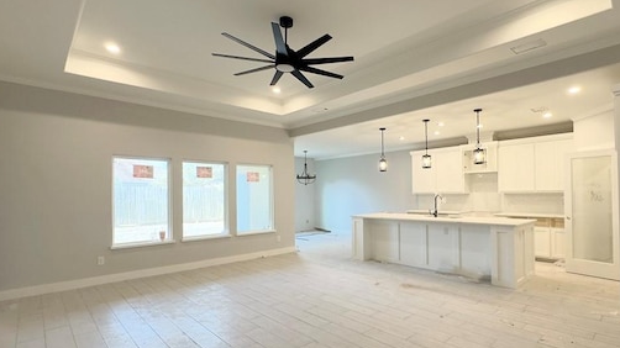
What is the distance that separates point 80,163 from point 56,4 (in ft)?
9.58

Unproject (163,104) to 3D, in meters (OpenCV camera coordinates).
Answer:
(-2.48, -1.18, 5.96)

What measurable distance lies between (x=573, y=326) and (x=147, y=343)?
4076 millimetres

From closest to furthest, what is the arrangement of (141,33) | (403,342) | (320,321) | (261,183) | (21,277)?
1. (403,342)
2. (320,321)
3. (141,33)
4. (21,277)
5. (261,183)

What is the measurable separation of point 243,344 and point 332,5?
3302 millimetres

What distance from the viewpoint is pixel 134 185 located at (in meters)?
5.82

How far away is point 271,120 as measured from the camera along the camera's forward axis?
7.17 meters

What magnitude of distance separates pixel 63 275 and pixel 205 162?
2764 mm

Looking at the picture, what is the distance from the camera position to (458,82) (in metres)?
4.49

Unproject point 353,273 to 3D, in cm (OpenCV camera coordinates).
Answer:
(75, 167, 535)

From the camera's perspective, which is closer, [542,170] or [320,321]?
[320,321]

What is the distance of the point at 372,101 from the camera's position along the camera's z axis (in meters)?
5.58

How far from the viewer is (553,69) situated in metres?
3.64

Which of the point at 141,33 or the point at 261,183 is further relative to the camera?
the point at 261,183

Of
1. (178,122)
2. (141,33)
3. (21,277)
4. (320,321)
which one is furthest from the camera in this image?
(178,122)

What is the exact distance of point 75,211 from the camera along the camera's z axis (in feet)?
16.9

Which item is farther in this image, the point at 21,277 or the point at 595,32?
the point at 21,277

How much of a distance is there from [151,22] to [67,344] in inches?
128

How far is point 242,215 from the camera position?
7.08 meters

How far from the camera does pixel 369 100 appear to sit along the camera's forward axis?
5.46 metres

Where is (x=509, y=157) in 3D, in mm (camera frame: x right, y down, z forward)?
(4381, -363, 6798)

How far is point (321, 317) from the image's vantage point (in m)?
3.47

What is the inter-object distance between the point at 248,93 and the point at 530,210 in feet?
20.8
